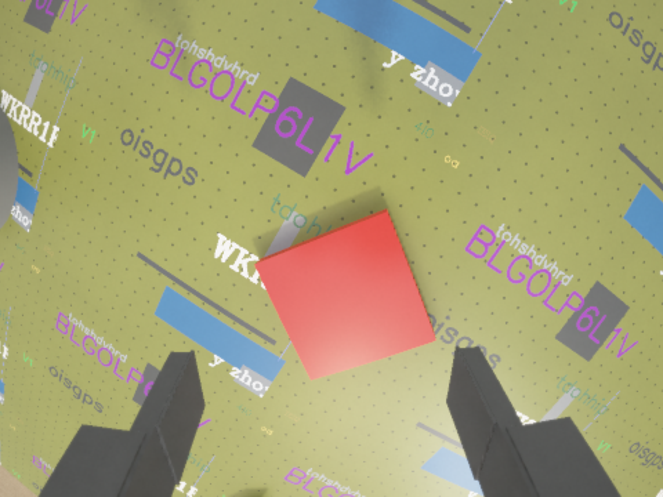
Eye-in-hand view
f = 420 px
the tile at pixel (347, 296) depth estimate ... 0.177 meters.
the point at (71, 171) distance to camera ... 0.189 meters.
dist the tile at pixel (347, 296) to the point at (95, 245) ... 0.133 meters.
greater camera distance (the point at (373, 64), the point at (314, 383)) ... The point at (314, 383).
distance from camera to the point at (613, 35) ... 0.141 meters.
